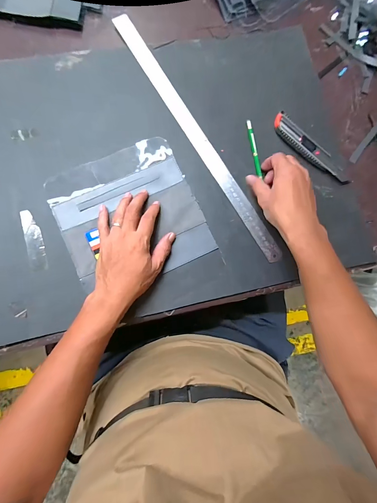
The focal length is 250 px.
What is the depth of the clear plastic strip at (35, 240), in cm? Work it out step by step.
Edges: (27, 209), (39, 270)
Physical span ≈ 9.7 cm
Span in pixels = sqrt((39 - 27)^2 + (270 - 209)^2) = 62 px
Distance from the camera = focal length * physical span / span in pixels = 250 * 9.7 / 62 = 39.1 cm
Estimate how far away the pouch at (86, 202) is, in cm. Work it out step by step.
Edges: (64, 243), (191, 191)
Physical span ≈ 22.6 cm
Span in pixels = sqrt((191 - 64)^2 + (243 - 191)^2) = 137 px
Distance from the camera = focal length * physical span / span in pixels = 250 * 22.6 / 137 = 41.2 cm
